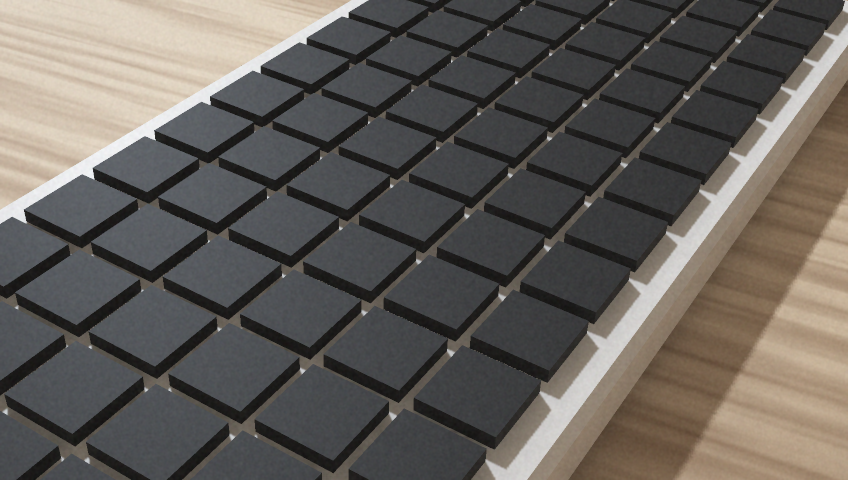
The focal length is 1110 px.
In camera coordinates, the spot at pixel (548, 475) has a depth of 7.2 in.
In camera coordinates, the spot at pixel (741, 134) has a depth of 10.4 in.
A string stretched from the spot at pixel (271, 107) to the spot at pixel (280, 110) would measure 0.1 in.
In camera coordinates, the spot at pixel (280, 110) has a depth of 10.5 in.
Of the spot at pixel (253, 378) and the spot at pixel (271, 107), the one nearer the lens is the spot at pixel (253, 378).
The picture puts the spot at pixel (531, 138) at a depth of 10.1 in.
